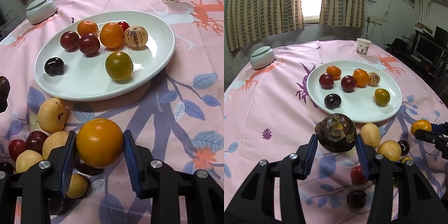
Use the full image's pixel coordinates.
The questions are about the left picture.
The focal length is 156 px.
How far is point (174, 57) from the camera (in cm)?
22.5
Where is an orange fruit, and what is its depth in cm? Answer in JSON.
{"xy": [99, 141], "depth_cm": 10.2}
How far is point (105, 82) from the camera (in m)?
0.229
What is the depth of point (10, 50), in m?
0.461
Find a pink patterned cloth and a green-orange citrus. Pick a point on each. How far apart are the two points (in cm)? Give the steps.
Pink patterned cloth: pixel (217, 87), depth ≈ 16.5 cm
Green-orange citrus: pixel (119, 65), depth ≈ 19.9 cm
Gap across the image ≈ 13.4 cm
Depth gap = 19.9 - 16.5 = 3.4 cm
Total distance = sqrt(gap across the image^2 + depth gap^2) = sqrt(13.4^2 + 3.4^2) = 13.8 cm
